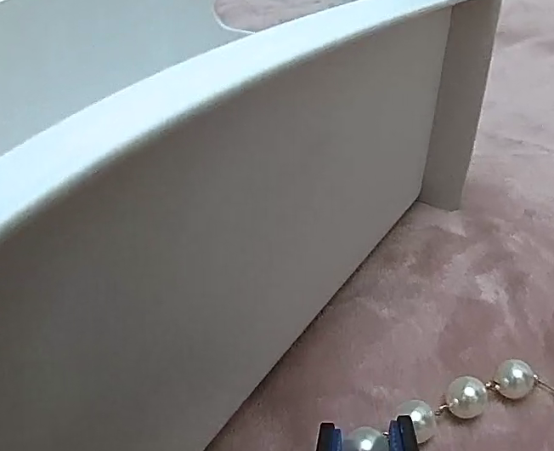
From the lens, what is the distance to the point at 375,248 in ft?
0.627

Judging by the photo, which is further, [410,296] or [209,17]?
[209,17]

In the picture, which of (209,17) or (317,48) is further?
(209,17)

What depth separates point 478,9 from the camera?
16.4 cm

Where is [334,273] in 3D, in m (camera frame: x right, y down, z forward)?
(0.017, 0.014, 0.157)

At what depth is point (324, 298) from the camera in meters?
0.161

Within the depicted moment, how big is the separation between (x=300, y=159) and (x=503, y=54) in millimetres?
289

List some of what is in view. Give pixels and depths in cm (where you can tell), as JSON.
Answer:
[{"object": "white tray", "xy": [79, 231], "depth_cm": 6.1}, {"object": "short pearl chain", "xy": [474, 393]}]

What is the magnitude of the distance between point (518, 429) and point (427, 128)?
11.5 centimetres

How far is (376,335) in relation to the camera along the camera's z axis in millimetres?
157

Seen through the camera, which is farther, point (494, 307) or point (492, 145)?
point (492, 145)

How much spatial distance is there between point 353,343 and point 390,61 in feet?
0.273

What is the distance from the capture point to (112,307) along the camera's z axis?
0.072 meters

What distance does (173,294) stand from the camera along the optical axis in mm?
85

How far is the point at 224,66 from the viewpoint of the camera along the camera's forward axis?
76 mm

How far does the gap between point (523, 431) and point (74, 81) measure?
23.4 cm

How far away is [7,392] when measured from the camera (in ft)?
0.191

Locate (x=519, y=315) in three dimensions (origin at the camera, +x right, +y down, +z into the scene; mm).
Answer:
(79, 28, 156)
